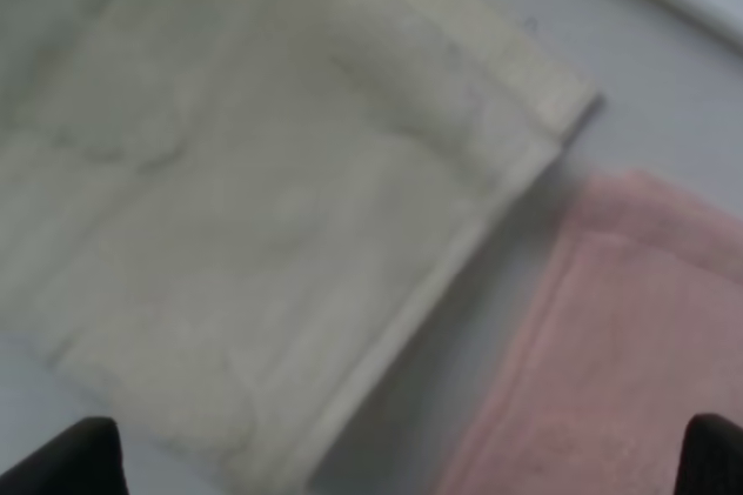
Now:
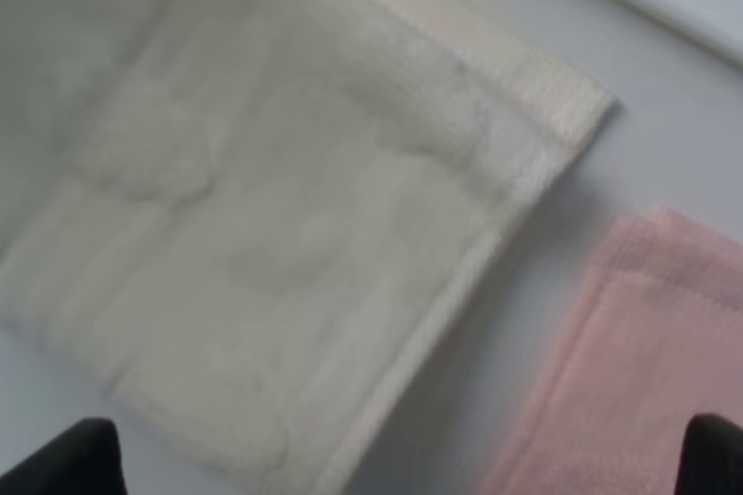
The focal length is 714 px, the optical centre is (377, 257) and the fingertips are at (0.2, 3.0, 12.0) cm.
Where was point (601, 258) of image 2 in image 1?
[573, 220]
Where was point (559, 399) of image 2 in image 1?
[534, 363]
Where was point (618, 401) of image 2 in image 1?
[593, 364]
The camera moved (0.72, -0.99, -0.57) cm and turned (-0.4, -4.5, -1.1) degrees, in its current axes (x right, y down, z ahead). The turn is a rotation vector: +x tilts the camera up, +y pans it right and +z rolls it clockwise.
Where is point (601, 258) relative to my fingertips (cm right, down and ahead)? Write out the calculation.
Match in image 1: (573, 220)
Lens distortion: small
Corrected for the turn = (573, 220) rotated by (0.4, 4.5, 1.1) degrees = (636, 218)
Disparity in y = 218 - 258 = -40 px
Pixels from centre = 218 - 257 = -39 px
Depth = (focal length * move down - pixels from centre * move ahead) / disparity = (714 * (-0.99) - (-39) * (-0.57)) / (-40) = (-706.86 - 22.23) / (-40) = -729.09 / (-40) = 18.2 cm
Right of the camera = (x - centre x) * depth / focal length = (601 - 377) * 18.2 / 714 = 5.7 cm
Down from the camera = (y - centre y) * depth / focal length = (258 - 257) * 18.2 / 714 = 0.0 cm
Offset = (right, down, depth) - fingertips = (5.7, 0.0, 18.2) - (0.2, 3.0, 12.0) = (5.5, -3.0, 6.2) cm
Is that point where the fingertips would close? no
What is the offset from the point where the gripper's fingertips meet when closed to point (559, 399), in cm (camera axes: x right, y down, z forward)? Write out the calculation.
Match in image 1: (534, 363)
Lens distortion: small
Corrected for the turn = (534, 363) rotated by (0.4, 4.5, 1.1) degrees = (592, 364)
Disparity in y = 364 - 399 = -35 px
Pixels from centre = 364 - 257 = 107 px
Depth = (focal length * move down - pixels from centre * move ahead) / disparity = (714 * (-0.99) - 107 * (-0.57)) / (-35) = (-706.86 - (-60.99)) / (-35) = -645.87 / (-35) = 18.5 cm
Right of the camera = (x - centre x) * depth / focal length = (559 - 377) * 18.5 / 714 = 4.7 cm
Down from the camera = (y - centre y) * depth / focal length = (399 - 257) * 18.5 / 714 = 3.7 cm
Offset = (right, down, depth) - fingertips = (4.7, 3.7, 18.5) - (0.2, 3.0, 12.0) = (4.5, 0.7, 6.5) cm
Is that point where the fingertips would close? no
